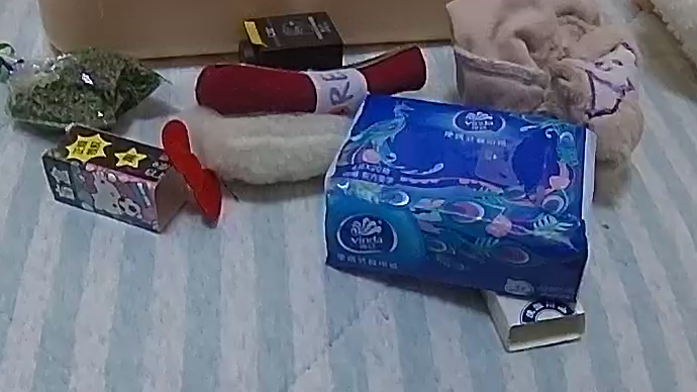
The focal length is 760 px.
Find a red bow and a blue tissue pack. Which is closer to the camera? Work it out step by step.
Red bow: at (189, 167), depth ≈ 28.2 cm
Blue tissue pack: at (457, 197), depth ≈ 24.6 cm
Comparison: 24.6 < 28.2
Closer: blue tissue pack
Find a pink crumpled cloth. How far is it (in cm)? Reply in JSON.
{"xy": [542, 66], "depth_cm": 29.1}
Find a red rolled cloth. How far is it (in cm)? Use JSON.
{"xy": [300, 86], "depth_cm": 28.4}
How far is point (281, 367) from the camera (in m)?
0.248
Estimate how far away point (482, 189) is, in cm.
24.8
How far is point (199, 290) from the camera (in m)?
0.267
